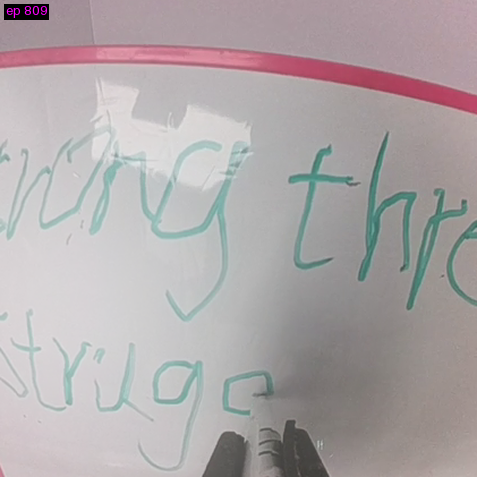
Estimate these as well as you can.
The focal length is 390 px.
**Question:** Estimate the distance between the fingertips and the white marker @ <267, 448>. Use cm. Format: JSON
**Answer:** {"answer_cm": 1.2}

